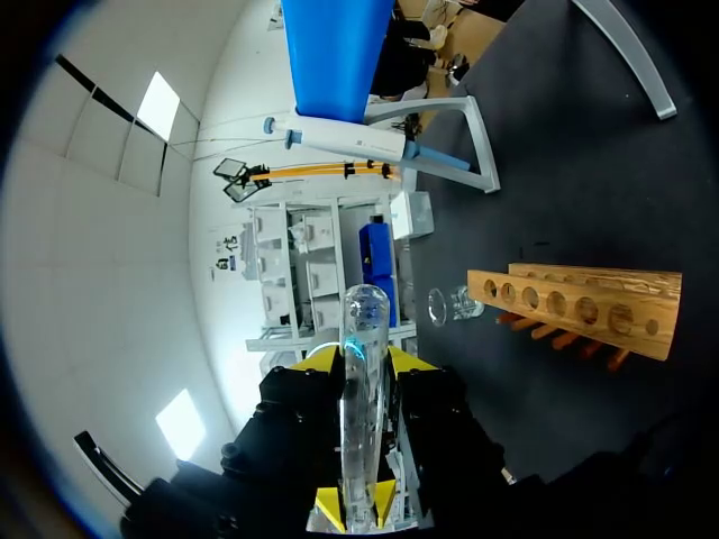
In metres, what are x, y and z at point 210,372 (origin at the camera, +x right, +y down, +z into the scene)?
(-1.841, 1.305, 2.178)

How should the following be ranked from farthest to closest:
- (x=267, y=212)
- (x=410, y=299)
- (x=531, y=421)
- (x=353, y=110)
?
(x=410, y=299) → (x=267, y=212) → (x=531, y=421) → (x=353, y=110)

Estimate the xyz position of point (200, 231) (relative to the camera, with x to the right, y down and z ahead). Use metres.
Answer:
(-1.810, -0.347, 2.151)

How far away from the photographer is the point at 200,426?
1.570m

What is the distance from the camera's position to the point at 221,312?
220.2 cm

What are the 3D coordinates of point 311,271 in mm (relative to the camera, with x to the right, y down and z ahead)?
(-408, 61, 1807)

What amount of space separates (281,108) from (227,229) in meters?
1.553

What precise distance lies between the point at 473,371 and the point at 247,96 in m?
3.391

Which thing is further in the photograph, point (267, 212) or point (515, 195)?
point (267, 212)

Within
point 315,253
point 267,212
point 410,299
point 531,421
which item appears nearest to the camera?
point 531,421

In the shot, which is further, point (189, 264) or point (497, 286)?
point (189, 264)

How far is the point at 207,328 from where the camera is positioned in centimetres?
217.7

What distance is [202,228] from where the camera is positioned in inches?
84.79

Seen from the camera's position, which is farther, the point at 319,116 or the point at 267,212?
the point at 267,212

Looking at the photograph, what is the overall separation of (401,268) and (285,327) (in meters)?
1.262

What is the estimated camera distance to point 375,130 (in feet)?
0.677

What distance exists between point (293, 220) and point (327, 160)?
77.3 centimetres

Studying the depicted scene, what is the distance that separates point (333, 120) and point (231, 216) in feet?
8.042

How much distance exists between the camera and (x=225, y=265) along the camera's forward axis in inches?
86.69

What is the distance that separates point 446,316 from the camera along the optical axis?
1.129ft

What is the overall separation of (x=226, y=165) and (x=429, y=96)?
1.913 m

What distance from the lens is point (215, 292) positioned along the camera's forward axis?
2189 mm

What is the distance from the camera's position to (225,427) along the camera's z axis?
2074 millimetres
